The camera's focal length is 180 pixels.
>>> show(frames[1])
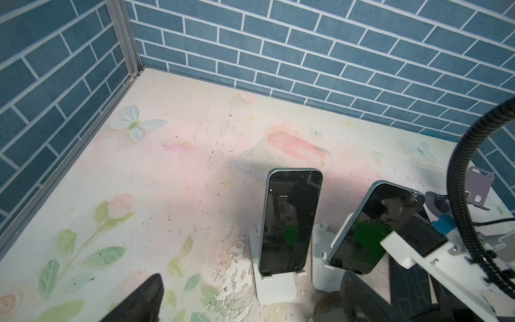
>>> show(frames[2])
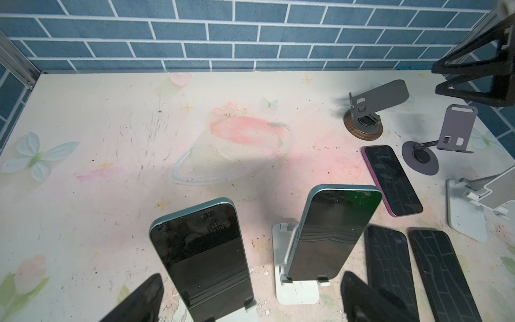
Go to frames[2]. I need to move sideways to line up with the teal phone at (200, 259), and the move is 0.04 meters to the left.
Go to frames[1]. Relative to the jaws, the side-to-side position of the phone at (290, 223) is 0.05 meters to the right.
